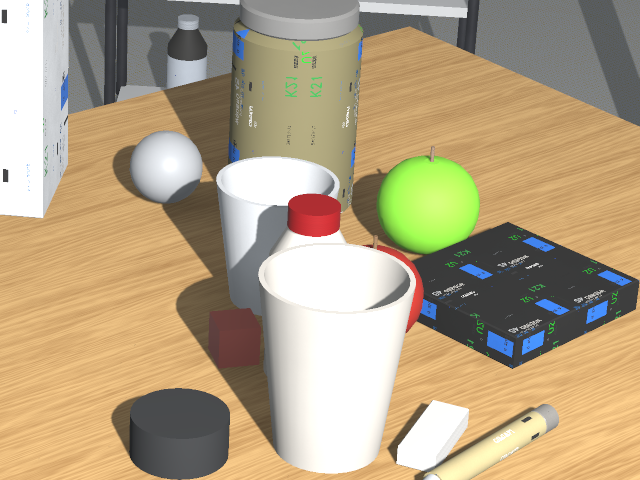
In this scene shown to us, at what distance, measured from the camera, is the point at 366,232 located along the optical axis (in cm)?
145.6

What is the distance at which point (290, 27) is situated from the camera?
4.574 ft

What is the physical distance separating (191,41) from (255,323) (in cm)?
189.2

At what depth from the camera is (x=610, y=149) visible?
1.606m

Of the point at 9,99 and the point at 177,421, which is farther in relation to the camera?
the point at 9,99

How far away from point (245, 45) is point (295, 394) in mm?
329

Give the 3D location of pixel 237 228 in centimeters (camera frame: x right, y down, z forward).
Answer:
(-5.0, -0.7, 131.5)

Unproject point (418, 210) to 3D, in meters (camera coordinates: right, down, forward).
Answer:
(0.063, -0.019, 1.394)

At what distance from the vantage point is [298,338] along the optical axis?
1.140 metres

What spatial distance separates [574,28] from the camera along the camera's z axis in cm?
362.9

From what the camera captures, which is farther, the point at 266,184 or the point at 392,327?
the point at 266,184

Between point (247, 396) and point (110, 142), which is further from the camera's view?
point (110, 142)

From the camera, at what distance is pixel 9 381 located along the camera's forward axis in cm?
125.2

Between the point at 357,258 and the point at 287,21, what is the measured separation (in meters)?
0.249

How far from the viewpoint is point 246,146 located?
4.724ft

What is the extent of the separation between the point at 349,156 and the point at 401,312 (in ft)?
1.061

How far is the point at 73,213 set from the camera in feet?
4.784
